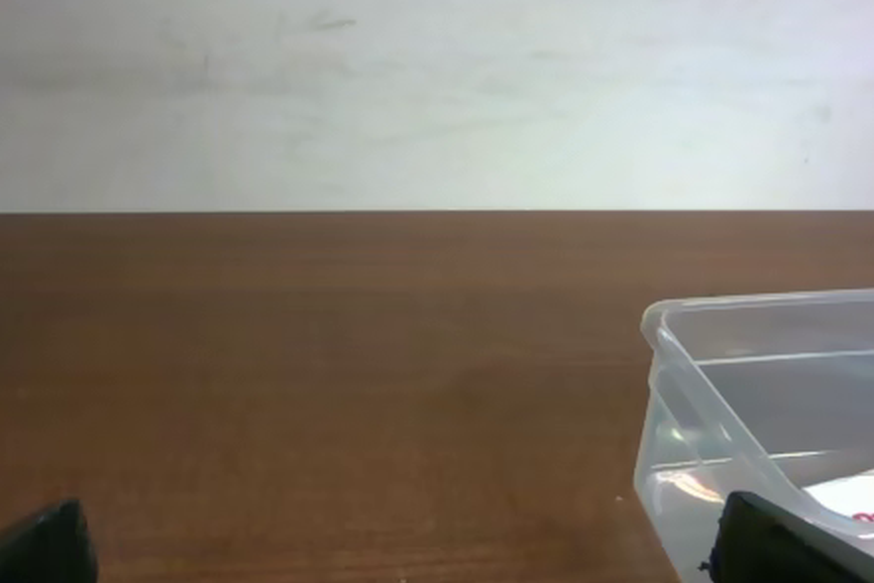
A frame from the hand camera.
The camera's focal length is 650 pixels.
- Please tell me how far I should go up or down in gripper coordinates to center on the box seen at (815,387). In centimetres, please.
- Down 12.3 centimeters.
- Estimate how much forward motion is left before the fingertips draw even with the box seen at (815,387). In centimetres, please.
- 22.3 centimeters.
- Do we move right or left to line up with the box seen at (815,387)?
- Right.
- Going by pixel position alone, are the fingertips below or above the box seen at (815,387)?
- Below.
